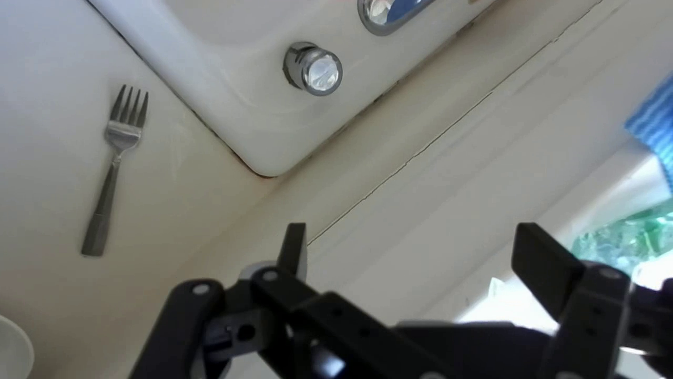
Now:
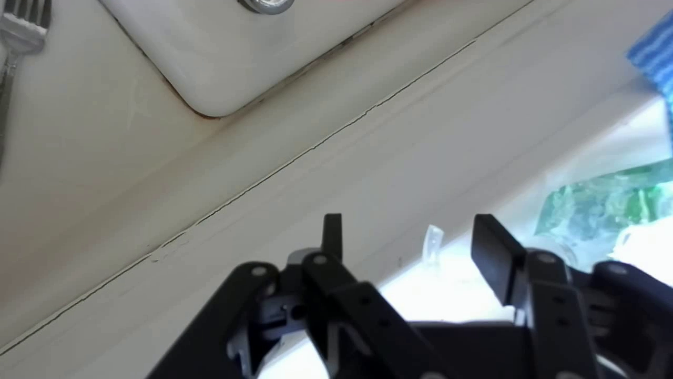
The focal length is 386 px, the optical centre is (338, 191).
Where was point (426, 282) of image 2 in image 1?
[488, 314]
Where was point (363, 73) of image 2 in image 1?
[400, 130]
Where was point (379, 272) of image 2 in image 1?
[450, 311]
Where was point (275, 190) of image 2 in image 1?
[338, 237]
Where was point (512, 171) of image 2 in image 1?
[544, 221]
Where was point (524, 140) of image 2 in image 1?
[549, 192]
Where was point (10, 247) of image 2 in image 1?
[115, 305]
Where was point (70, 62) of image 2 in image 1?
[160, 150]
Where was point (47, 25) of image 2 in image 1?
[142, 125]
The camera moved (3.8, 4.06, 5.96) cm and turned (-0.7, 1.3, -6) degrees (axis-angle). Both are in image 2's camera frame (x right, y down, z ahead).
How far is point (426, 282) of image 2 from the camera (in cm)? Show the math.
Match in image 1: (488, 314)
Lens distortion: small
With the camera's turn undone = (488, 314) rotated by (0.7, -1.3, 6) degrees = (464, 322)
Parallax in y = 322 - 282 = 40 px
Pixels from centre = 322 - 191 = 131 px
Depth = (focal length * move down - pixels from centre * move ahead) / parallax = (386 * 4.06 - 131 * 5.96) / 40 = (1567.16 - 780.76) / 40 = 786.4 / 40 = 19.7 cm
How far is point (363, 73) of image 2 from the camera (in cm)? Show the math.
Match in image 1: (400, 130)
Lens distortion: small
With the camera's turn undone = (400, 130) rotated by (0.7, -1.3, 6) degrees = (397, 132)
Parallax in y = 132 - 73 = 59 px
Pixels from centre = 132 - 191 = -59 px
Depth = (focal length * move down - pixels from centre * move ahead) / parallax = (386 * 4.06 - (-59) * 5.96) / 59 = (1567.16 - (-351.64)) / 59 = 1918.8 / 59 = 32.5 cm
